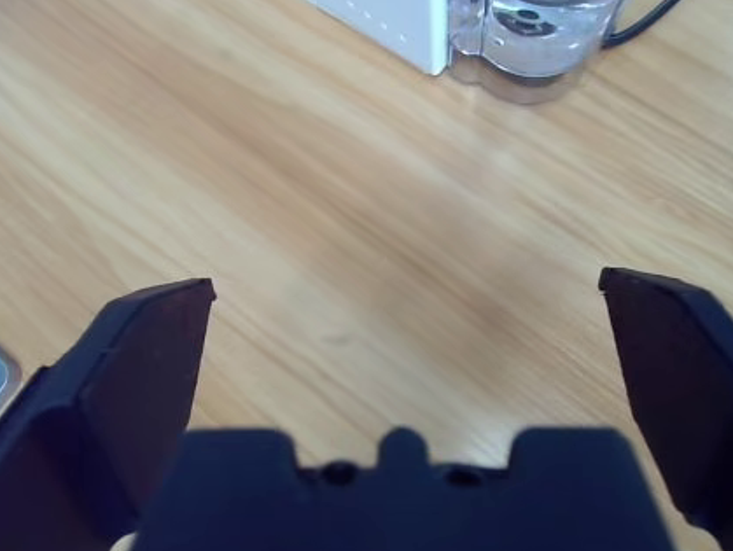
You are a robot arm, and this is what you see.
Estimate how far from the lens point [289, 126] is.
Estimated at 30.9 cm.

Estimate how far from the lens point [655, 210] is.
Somewhere near 26.6 cm.

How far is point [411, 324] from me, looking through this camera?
Depth: 27.1 cm.

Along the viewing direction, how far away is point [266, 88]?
It's roughly 31.7 cm from the lens.

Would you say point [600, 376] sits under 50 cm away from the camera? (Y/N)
Y.

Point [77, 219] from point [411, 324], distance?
Roughly 20.3 cm.

